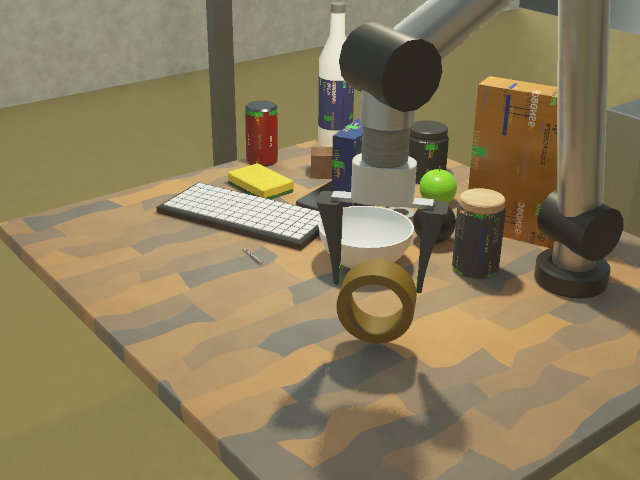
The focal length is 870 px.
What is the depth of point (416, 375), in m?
1.146
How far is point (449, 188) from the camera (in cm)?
159.0
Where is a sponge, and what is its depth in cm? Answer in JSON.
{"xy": [260, 181], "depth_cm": 165.3}
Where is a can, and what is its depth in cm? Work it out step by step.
Pixel: (261, 132)
Edges: (261, 100), (261, 164)
Span in pixels = 164 - 100 = 64 px
Actual span ≈ 12.9 cm
Distance from the camera = focal length · actual span / span in pixels = 870 · 12.9 / 64 = 175.4 cm
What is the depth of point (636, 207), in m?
2.800
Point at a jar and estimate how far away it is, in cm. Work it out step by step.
Pixel: (479, 233)
Edges: (473, 278), (483, 189)
Span in pixels = √((483 - 473)² + (278 - 189)²) = 90 px
Actual span ≈ 14.1 cm
Distance from the camera = focal length · actual span / span in pixels = 870 · 14.1 / 90 = 136.3 cm
